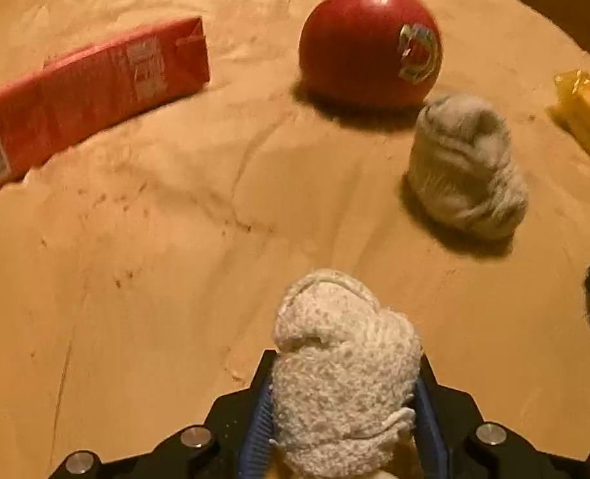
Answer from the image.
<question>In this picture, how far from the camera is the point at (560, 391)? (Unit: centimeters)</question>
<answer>11.9 centimeters</answer>
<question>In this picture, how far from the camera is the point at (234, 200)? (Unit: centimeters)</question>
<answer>15.6 centimeters</answer>
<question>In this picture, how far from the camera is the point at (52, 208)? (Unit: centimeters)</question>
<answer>14.3 centimeters</answer>
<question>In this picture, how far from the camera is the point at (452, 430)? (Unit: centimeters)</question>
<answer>7.1 centimeters</answer>
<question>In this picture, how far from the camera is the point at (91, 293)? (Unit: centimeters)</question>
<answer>12.5 centimeters</answer>
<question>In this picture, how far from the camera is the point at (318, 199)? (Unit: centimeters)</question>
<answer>16.3 centimeters</answer>
